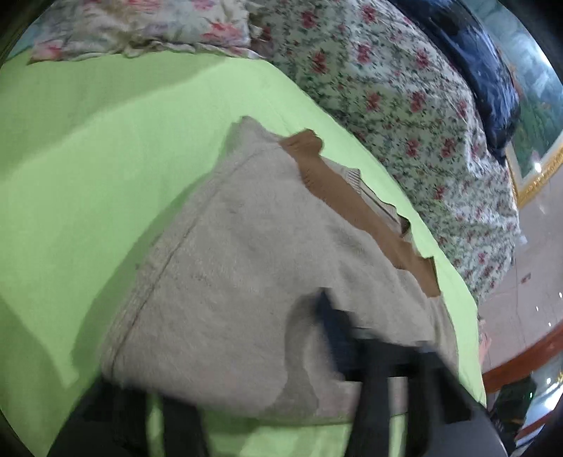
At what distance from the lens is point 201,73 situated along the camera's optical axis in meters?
0.224

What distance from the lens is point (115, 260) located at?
9.0 cm

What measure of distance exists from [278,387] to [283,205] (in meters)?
0.117

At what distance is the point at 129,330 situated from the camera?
0.070m

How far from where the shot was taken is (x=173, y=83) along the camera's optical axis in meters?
0.189

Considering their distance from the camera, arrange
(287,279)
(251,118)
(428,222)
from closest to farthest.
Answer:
(287,279), (251,118), (428,222)

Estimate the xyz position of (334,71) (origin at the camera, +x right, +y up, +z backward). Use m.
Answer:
(0.114, 0.330, -0.334)

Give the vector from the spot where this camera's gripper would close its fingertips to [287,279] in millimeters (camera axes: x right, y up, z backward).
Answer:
(6, 9, 3)

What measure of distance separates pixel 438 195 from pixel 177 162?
1.925 ft

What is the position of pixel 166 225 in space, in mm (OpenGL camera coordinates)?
(-67, 6, -120)

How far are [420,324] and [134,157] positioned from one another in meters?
0.317

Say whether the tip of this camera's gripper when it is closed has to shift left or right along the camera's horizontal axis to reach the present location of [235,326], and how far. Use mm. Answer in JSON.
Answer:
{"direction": "left", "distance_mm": 21}

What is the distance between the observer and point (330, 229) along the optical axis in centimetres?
17.5

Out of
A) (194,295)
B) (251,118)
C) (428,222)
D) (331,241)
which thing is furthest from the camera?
(428,222)

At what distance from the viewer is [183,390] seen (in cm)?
6.8

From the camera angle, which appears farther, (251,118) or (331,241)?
(251,118)

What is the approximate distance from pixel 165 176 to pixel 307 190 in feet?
0.395

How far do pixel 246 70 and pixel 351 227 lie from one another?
1.002 ft

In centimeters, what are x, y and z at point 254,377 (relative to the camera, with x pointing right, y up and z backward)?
(-1.2, -7.4, -9.6)

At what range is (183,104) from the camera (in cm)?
18.3

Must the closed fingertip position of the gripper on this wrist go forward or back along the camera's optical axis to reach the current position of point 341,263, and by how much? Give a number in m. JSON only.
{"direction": "forward", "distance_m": 0.031}

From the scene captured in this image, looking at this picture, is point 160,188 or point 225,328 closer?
point 225,328

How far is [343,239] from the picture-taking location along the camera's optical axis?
0.585ft

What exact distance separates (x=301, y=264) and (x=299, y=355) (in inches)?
2.25

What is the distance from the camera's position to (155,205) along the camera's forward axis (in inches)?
4.77

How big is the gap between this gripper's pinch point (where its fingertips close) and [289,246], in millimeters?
29

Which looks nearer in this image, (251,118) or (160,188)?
(160,188)
